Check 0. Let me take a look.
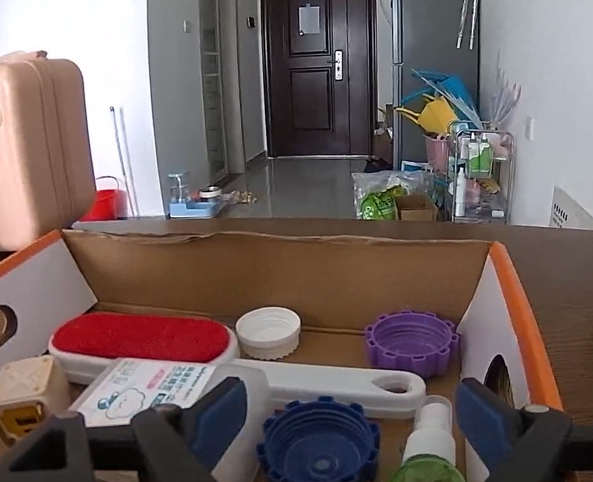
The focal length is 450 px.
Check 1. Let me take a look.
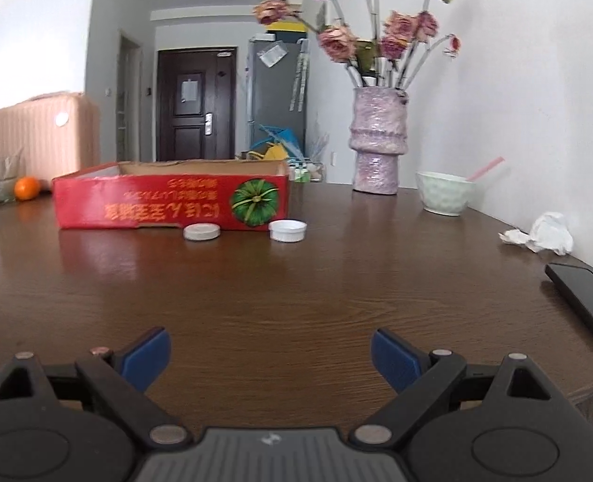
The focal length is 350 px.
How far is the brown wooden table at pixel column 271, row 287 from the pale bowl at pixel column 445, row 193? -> 42.2cm
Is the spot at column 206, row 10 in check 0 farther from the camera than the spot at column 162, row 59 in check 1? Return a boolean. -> false
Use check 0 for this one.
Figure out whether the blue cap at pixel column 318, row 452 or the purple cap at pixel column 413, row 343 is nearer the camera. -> the blue cap
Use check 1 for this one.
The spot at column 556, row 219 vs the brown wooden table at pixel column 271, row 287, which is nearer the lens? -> the brown wooden table at pixel column 271, row 287
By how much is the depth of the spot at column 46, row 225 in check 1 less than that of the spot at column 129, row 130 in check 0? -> 224.4cm
